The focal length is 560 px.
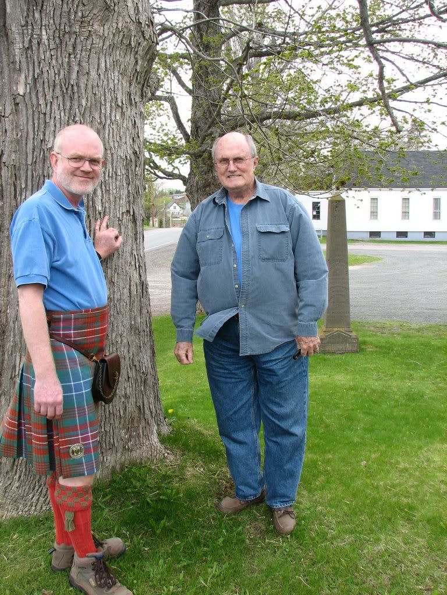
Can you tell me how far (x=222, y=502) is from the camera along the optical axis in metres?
3.42

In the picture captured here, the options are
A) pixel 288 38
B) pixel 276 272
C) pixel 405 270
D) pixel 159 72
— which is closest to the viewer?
pixel 276 272

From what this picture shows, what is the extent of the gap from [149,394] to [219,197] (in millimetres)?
1433

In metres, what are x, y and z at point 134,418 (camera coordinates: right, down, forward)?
(-0.58, 0.79, 3.64)

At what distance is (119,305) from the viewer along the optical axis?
3.45 metres

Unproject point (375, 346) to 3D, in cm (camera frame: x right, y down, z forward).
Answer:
(236, 75, 867)

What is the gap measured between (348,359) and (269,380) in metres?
4.97

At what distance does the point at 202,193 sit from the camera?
11938 mm

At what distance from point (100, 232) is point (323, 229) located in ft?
140

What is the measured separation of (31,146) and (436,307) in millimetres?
11611

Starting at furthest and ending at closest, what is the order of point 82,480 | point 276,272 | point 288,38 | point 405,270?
point 405,270
point 288,38
point 276,272
point 82,480

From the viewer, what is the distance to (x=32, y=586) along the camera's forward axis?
2742 millimetres

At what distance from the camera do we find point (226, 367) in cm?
326

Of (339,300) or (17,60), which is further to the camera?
(339,300)

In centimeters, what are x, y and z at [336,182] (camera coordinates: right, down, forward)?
(166, -169, 822)

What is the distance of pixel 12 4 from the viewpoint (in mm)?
3025

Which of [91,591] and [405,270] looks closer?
[91,591]

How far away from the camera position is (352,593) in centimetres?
273

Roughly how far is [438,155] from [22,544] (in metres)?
8.58

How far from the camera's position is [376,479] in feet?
12.9

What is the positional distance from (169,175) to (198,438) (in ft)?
30.4

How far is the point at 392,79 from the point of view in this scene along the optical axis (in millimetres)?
7129

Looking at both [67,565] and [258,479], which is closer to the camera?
[67,565]
